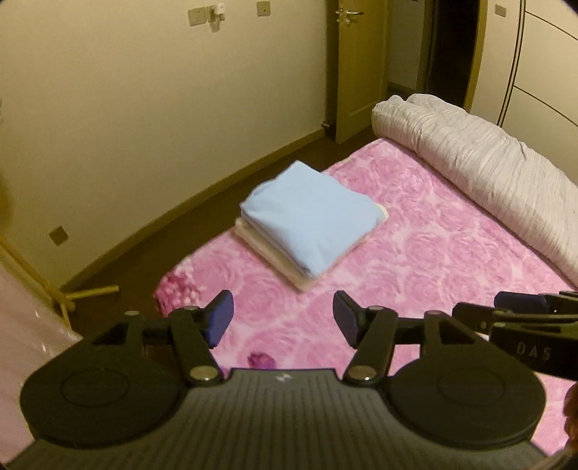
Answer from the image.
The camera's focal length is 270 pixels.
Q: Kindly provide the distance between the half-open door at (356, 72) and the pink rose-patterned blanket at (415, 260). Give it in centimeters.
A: My estimate is 158.8cm.
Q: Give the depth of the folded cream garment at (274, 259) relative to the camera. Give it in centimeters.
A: About 60.1cm.
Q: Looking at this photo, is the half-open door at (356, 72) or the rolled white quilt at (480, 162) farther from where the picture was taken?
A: The half-open door is deeper.
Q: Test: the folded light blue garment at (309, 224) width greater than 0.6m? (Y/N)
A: N
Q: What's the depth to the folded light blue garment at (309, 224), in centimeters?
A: That's 58.7cm.
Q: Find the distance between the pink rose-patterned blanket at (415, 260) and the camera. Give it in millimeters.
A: Close to 608mm.
